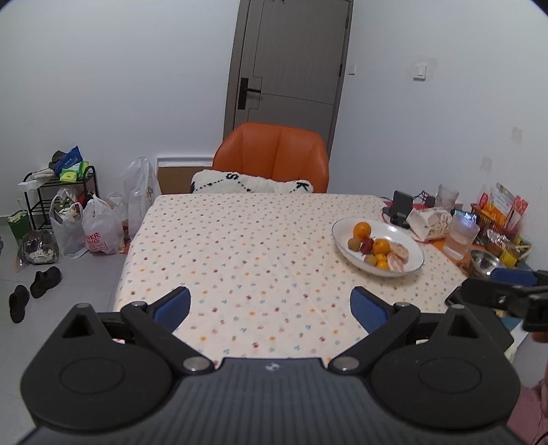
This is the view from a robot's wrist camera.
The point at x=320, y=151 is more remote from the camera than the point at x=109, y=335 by 91 centimeters.
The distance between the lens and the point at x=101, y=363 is 5 centimeters.
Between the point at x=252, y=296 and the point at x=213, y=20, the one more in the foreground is the point at x=252, y=296.
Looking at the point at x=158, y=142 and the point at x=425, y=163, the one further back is the point at x=158, y=142.
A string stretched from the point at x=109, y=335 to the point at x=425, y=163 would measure 140 centimeters.
